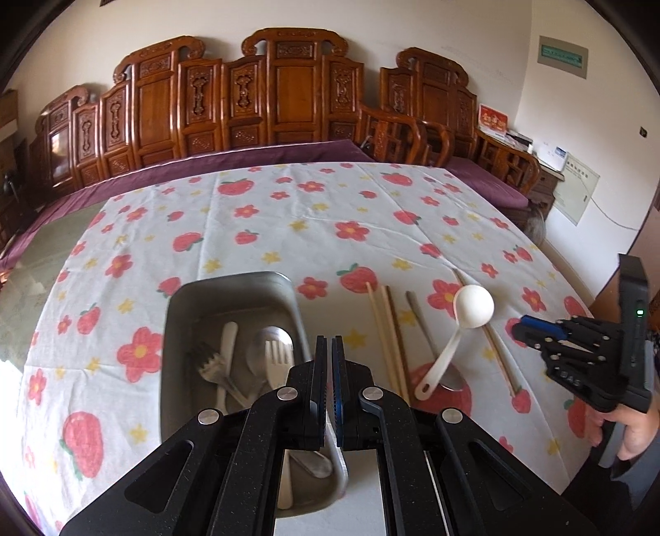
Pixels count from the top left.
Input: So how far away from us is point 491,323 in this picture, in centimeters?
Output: 28.5 centimeters
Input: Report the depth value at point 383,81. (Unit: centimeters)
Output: 101.3 centimeters
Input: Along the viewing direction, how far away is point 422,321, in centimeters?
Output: 28.1 centimeters
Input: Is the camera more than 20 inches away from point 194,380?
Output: No
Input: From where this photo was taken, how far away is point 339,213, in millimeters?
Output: 431 millimeters
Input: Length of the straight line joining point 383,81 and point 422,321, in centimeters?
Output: 133.4 centimeters
